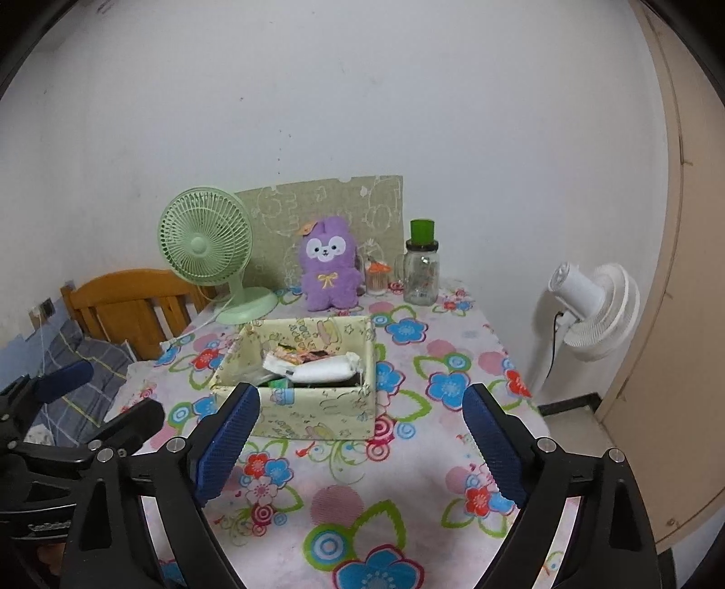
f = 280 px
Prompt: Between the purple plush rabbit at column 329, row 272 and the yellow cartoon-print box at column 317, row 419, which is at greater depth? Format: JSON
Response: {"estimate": "purple plush rabbit"}

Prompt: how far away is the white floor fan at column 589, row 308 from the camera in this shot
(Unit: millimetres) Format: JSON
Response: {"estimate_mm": 546}

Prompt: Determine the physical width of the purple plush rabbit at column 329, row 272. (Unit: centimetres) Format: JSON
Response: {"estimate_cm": 12}

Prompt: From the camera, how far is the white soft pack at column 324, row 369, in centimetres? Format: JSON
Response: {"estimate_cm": 32}

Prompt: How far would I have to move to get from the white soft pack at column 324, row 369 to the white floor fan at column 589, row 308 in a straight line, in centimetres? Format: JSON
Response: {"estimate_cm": 68}

